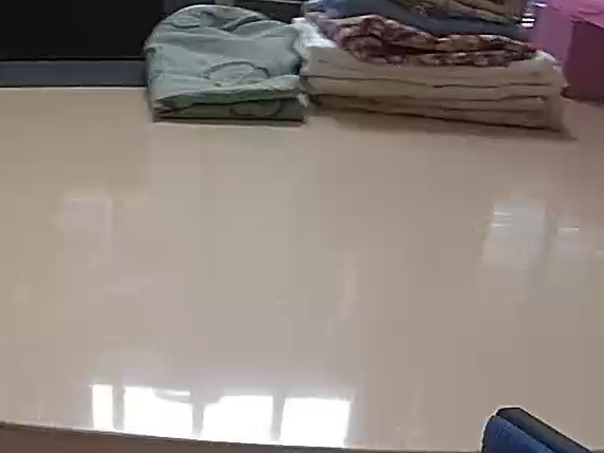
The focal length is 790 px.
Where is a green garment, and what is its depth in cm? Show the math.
Position in the image: (215, 60)
Endpoints: (147, 61), (299, 64)
Size in pixels = √((299 - 147)² + (64 - 61)²) = 152 px
Physical size ≈ 14.8 cm
Depth = focal length · physical size / size in pixels = 790 · 14.8 / 152 = 76.9 cm
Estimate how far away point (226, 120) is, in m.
0.693
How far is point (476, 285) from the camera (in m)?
0.435
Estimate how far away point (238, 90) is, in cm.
70.0
